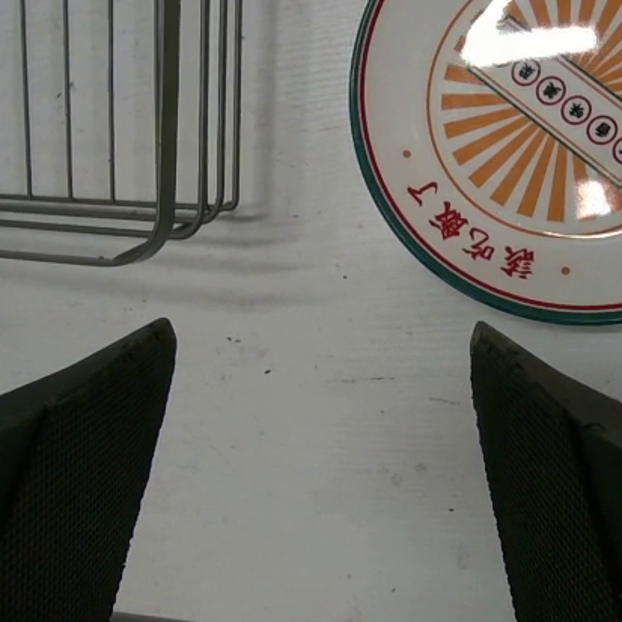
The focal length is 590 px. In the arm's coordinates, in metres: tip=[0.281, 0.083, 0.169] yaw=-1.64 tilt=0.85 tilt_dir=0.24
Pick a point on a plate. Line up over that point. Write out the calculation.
Plate: at (591, 83)
Going straight down, the gripper lands at: (436, 277)
Gap right in the image ≈ 0.069 m
Gap up in the image ≈ 0.089 m
Image right, in the arm's axes = (cos(yaw), sin(yaw)) = (cos(-1.64), sin(-1.64)) = (-0.069, -0.998)
Image up, in the arm's axes = (-sin(yaw), cos(yaw)) = (0.998, -0.069)
Move = gap right × image right + gap up × image up = 0.069 × (-0.069, -0.998) + 0.089 × (0.998, -0.069) = (0.084, -0.075) m
Target = tip + move = (0.281, 0.083) + (0.084, -0.075) = (0.365, 0.008) m
Length of the move = √(0.084² + (-0.075)²) = 0.113 m
Lined up to begin with (within 0.02 m)? 0.113 ≥ 0.02, so no
